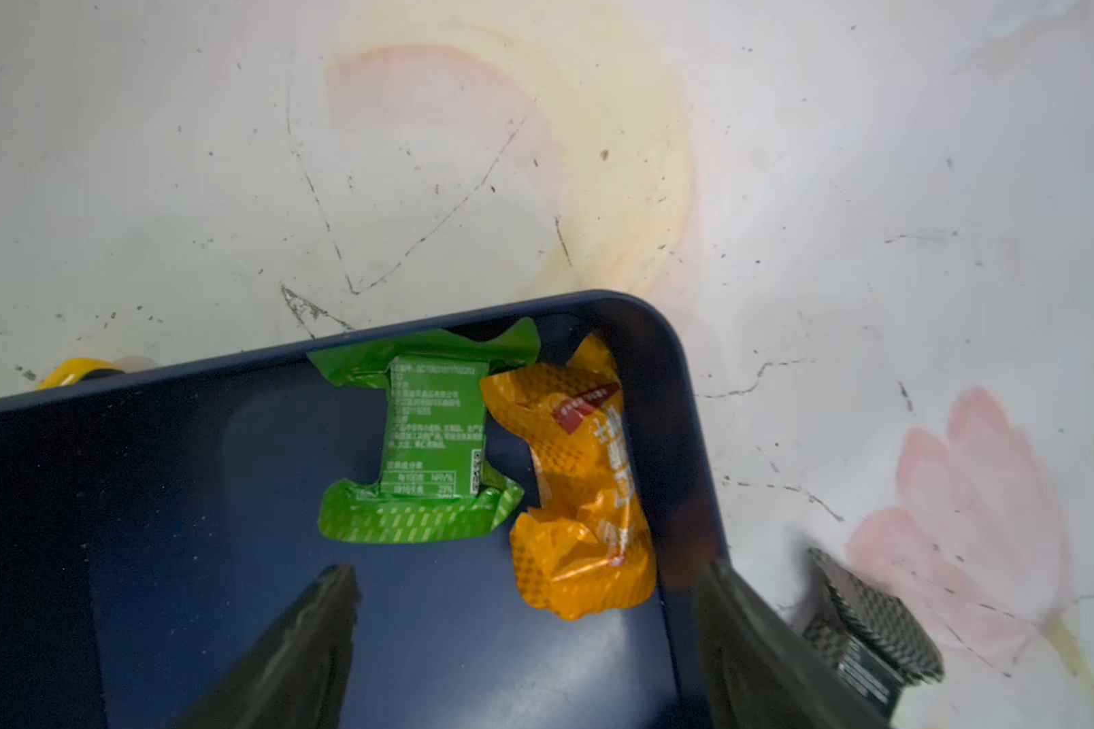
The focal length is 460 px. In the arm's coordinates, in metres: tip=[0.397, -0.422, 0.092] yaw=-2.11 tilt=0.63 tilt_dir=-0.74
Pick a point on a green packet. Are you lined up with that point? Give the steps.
Green packet: at (429, 442)
Where the gripper would land if lowered vertically: (502, 520)
Gap right in the picture ≈ -0.024 m
Gap up in the picture ≈ 0.024 m
Picture right, in the arm's axes = (cos(yaw), sin(yaw)) = (cos(-2.11), sin(-2.11)) = (-0.513, -0.858)
Picture up, in the arm's axes = (-sin(yaw), cos(yaw)) = (0.858, -0.513)
Move = gap right * picture right + gap up * picture up = -0.024 * (-0.513, -0.858) + 0.024 * (0.858, -0.513) = (0.033, 0.008) m
Goal = tip + move = (0.397, -0.422) + (0.033, 0.008) = (0.430, -0.414) m
Length of the move = sqrt(0.033^2 + 0.008^2) = 0.034 m
Lined up (within 0.02 m)? 0.034 >= 0.02, so no
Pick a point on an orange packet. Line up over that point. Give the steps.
Orange packet: at (582, 492)
Where the gripper would land if lowered vertically: (502, 520)
Gap right in the picture ≈ 0.025 m
Gap up in the picture ≈ 0.008 m
Picture right, in the arm's axes = (cos(yaw), sin(yaw)) = (cos(-2.11), sin(-2.11)) = (-0.513, -0.858)
Picture up, in the arm's axes = (-sin(yaw), cos(yaw)) = (0.858, -0.513)
Move = gap right * picture right + gap up * picture up = 0.025 * (-0.513, -0.858) + 0.008 * (0.858, -0.513) = (-0.006, -0.026) m
Goal = tip + move = (0.397, -0.422) + (-0.006, -0.026) = (0.391, -0.448) m
Length of the move = sqrt((-0.006)^2 + (-0.026)^2) = 0.027 m
Already lined up (within 0.02 m)? 0.027 >= 0.02, so no
